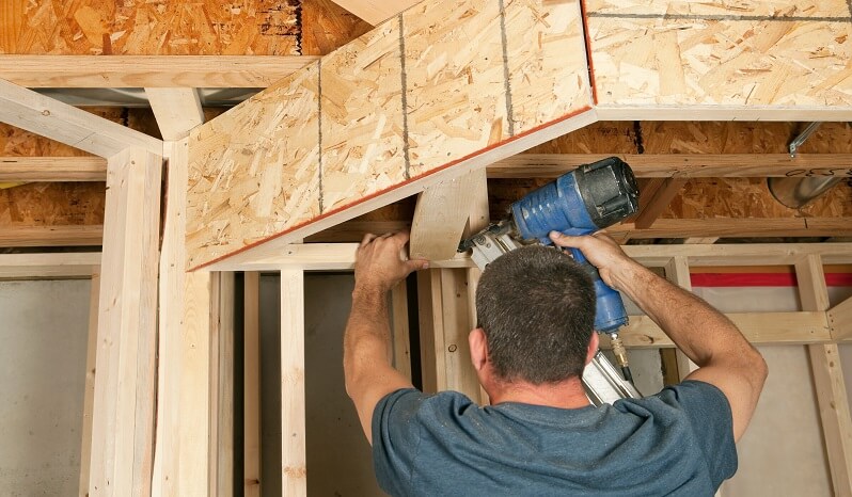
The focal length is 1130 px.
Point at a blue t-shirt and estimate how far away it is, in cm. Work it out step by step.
Location: (555, 445)
Edges: (373, 448), (731, 442)
Size in the image = √((731 - 373)² + (448 - 442)²) = 358 px
True size ≈ 49.0 cm
Distance = focal length × true size / size in the image = 1130 × 49.0 / 358 = 154.7 cm
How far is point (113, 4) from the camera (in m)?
1.943
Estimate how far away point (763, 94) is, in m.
1.574
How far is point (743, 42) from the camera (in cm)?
159.6
